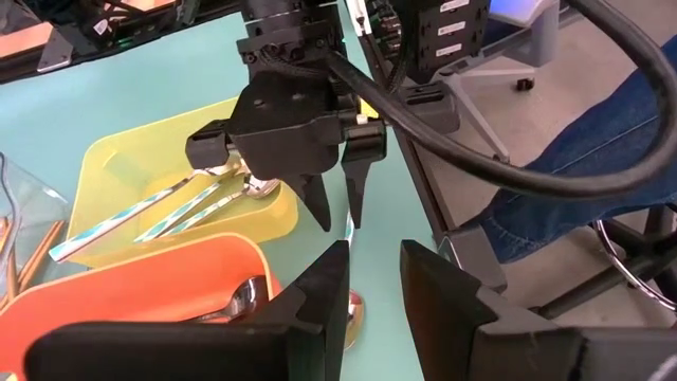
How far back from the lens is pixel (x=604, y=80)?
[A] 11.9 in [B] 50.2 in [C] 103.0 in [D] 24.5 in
[B] 50.2 in
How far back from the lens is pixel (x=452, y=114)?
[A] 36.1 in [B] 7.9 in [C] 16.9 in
[B] 7.9 in
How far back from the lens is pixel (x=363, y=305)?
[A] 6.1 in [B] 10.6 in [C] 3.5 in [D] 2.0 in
[B] 10.6 in
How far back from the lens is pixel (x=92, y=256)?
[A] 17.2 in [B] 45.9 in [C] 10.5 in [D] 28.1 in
[C] 10.5 in
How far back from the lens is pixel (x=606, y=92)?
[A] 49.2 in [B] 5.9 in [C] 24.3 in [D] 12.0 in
[A] 49.2 in
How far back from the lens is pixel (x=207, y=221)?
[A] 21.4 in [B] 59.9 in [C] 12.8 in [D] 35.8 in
[C] 12.8 in
